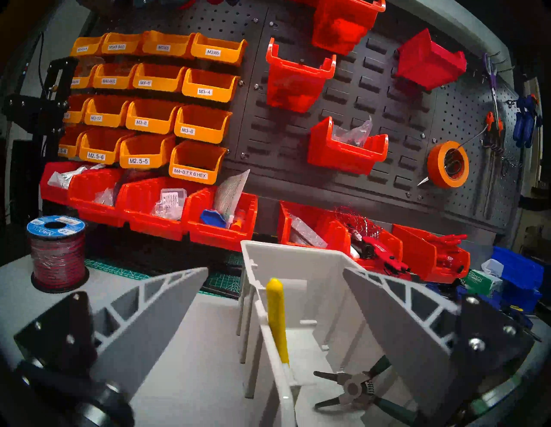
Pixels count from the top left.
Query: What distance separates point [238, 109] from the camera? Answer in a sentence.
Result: I'd estimate 43.8cm.
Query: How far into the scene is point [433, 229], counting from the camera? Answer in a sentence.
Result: The depth is 53.7cm.
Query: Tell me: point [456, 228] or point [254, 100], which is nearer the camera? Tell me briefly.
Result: Point [254, 100], I think.
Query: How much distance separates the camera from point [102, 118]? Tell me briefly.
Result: Approximately 34.7cm.
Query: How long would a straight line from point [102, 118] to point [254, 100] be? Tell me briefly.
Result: ~31.2cm
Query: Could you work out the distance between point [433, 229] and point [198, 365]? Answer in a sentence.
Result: It's about 63.1cm.
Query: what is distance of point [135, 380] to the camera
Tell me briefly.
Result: Somewhere near 5.7cm.
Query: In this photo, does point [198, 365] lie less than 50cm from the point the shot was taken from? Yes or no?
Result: yes
